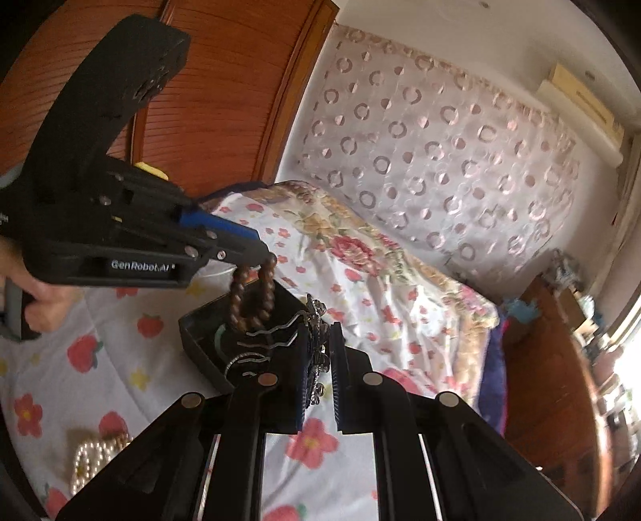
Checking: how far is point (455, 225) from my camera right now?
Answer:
171.4 cm
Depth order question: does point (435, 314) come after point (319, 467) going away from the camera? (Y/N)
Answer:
Y
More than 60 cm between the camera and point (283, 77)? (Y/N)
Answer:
Y
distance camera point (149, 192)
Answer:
11.9 cm
